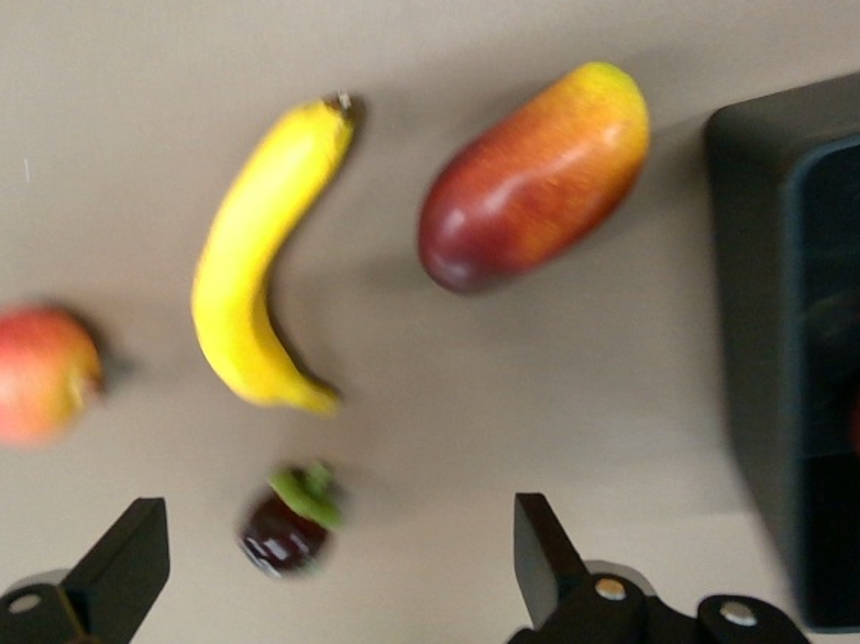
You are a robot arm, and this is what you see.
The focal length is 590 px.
Would a person carrying the round pinkish-red fruit at (x=20, y=373) over to the green cap at (x=302, y=496) have to move it toward the right or the left side of the photo?
=> Right.
Gripper needs to line up with the single curved bright yellow banana. Right or left?
=> Left.
in the photo, does the single curved bright yellow banana have to go down or up to get to the round pinkish-red fruit at (x=20, y=373)?
=> Down.
For the green cap at (x=302, y=496) to reach the single curved bright yellow banana, which vertical direction in the image does it need to move?
=> Up.
